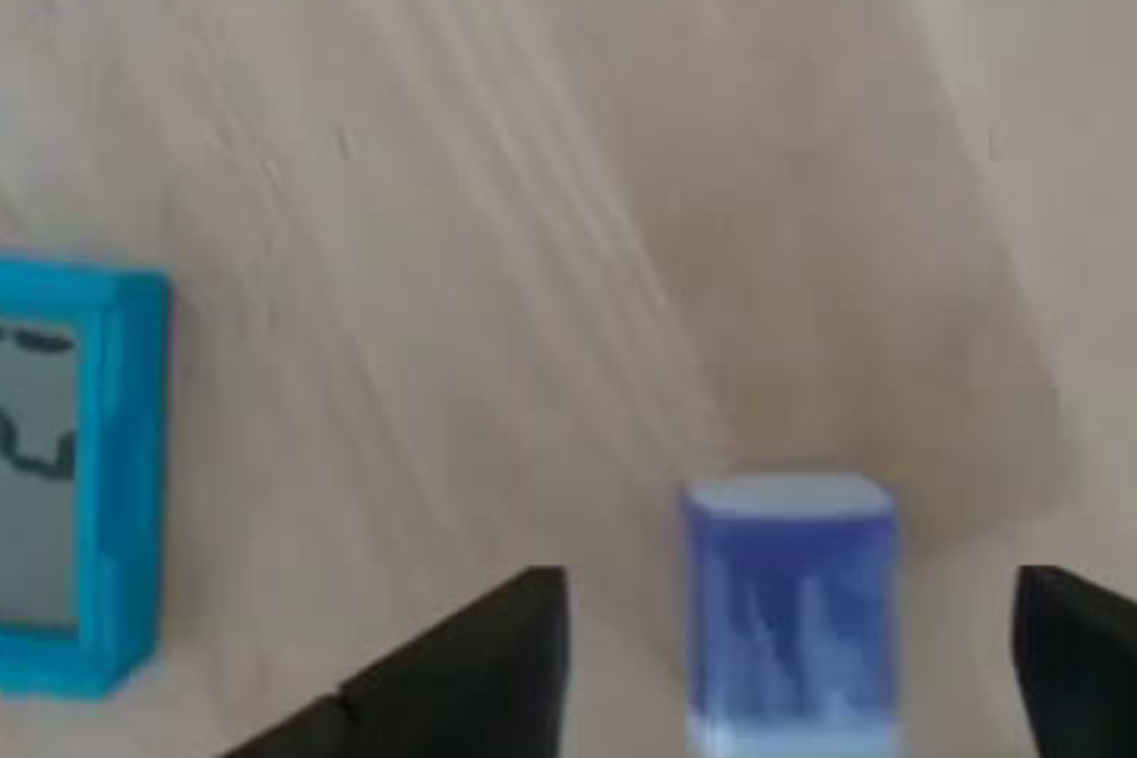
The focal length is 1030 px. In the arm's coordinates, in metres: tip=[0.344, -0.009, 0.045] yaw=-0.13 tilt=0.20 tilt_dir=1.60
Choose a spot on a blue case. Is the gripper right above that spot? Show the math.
Blue case: at (794, 532)
Spot straight below the gripper: (777, 552)
Error right in the image ≈ 0.002 m
Error up in the image ≈ 0.002 m
Image right, in the arm's axes = (cos(yaw), sin(yaw)) = (cos(-0.13), sin(-0.13)) = (0.992, -0.130)
Image up, in the arm's axes = (-sin(yaw), cos(yaw)) = (0.130, 0.992)
Move = error right × image right + error up × image up = 0.002 × (0.992, -0.130) + 0.002 × (0.130, 0.992) = (0.002, 0.002) m
New position = tip + move = (0.344, -0.009) + (0.002, 0.002) = (0.346, -0.007) m
Length of the move = √(0.002² + 0.002²) = 0.003 m
Lined up (within 0.02 m)? 0.003 < 0.02, so yes
